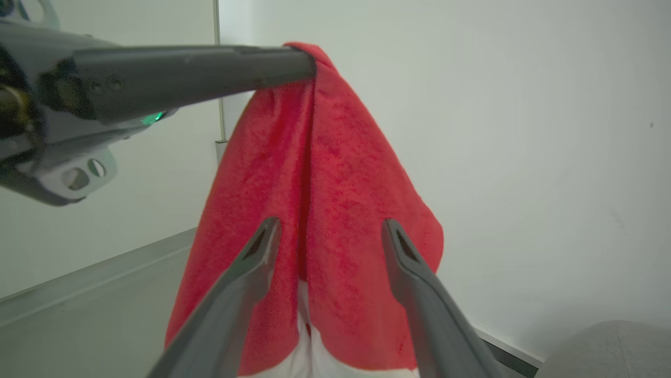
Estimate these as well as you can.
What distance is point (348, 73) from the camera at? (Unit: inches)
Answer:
~27 inches
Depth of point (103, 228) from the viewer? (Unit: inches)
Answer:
~25 inches
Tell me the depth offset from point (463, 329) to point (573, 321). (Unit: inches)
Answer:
~18 inches
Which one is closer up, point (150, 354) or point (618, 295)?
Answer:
point (618, 295)
